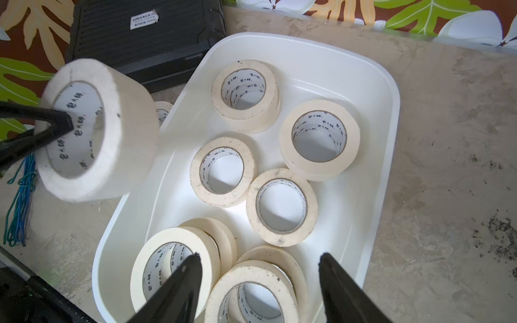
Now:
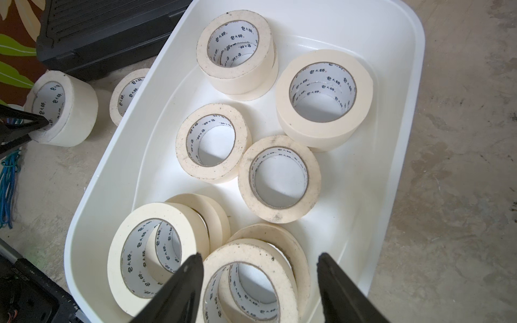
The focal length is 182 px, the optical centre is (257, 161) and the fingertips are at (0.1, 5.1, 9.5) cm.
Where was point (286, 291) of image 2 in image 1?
[289, 307]
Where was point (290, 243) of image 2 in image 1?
[291, 265]
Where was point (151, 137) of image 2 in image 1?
[168, 165]
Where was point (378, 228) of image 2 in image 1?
[364, 254]
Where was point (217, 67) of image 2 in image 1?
[230, 108]
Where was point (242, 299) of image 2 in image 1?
[249, 314]
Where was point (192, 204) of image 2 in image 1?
[205, 228]
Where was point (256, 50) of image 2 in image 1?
[263, 96]
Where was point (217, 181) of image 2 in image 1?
[226, 207]
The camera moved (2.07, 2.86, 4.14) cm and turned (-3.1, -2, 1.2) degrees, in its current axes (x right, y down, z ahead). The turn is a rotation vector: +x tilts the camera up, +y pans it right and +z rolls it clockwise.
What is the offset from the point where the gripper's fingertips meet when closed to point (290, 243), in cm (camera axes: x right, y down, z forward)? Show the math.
Same point in image 1: (291, 265)
Lens distortion: small
With the camera's turn undone = (291, 265) rotated by (3.1, 2, -1.2) degrees = (299, 252)
Shift in x = 299 − 290 = 9 px, too small to triangulate
Estimated depth ≈ 22.2 cm
Right of the camera ≈ 4.1 cm
Down from the camera ≈ 9.4 cm
From the fingertips = (right, down, depth) − fingertips = (4.1, 9.4, 22.2) − (0.1, 5.1, 9.5) = (4.0, 4.3, 12.7) cm
Between the fingers? no
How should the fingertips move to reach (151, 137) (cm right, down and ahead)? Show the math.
Same point in image 1: (168, 165)
Lens distortion: small
With the camera's turn undone = (168, 165) rotated by (3.1, 2, -1.2) degrees = (176, 157)
Shift in x = 176 − 151 = 25 px
Pixels from centre = 176 − 257 = -81 px
Depth = (focal length × move right − pixels from centre × move ahead) ÷ shift = (182 × 2.07 − (-81) × 4.14) ÷ 25 = (376.74 − (-335.34)) ÷ 25 = 712.08 ÷ 25 = 28.5 cm
Right of the camera ≈ -16.6 cm
Down from the camera ≈ -3.5 cm
From the fingertips = (right, down, depth) − fingertips = (-16.6, -3.5, 28.5) − (0.1, 5.1, 9.5) = (-16.7, -8.6, 19.0) cm
Between the fingers? no
